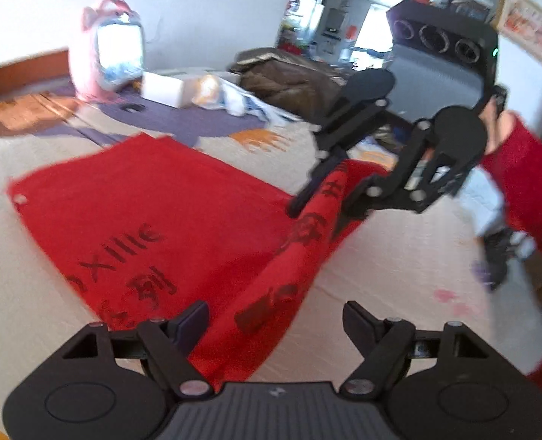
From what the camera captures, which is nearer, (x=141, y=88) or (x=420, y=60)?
(x=420, y=60)

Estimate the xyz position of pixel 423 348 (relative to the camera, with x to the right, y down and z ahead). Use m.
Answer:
(0.056, 0.046, 0.083)

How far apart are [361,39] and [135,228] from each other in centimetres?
479.5

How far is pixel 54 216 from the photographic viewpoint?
0.169 meters

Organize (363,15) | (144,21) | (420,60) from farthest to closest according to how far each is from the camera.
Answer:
(363,15)
(144,21)
(420,60)

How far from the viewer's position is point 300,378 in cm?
14.1

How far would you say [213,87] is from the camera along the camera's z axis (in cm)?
45.2

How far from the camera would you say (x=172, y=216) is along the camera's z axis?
21.5 centimetres

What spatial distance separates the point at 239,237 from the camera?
0.214 m

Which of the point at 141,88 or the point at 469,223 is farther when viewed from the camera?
the point at 141,88

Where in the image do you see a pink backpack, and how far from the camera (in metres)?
(110, 52), 0.397 metres

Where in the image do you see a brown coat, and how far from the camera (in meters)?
(286, 78), 0.741 meters

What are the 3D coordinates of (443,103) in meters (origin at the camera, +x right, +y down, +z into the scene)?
(0.121, -0.086, 0.159)

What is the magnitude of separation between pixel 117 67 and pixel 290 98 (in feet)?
1.577

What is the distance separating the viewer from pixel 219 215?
0.751 ft

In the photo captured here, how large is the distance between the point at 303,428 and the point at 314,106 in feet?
2.653

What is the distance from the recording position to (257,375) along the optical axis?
0.137 meters

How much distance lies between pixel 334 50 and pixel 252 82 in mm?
4082

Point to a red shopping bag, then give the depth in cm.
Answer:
(147,210), 21.2 cm

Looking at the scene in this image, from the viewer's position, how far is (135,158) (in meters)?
0.267
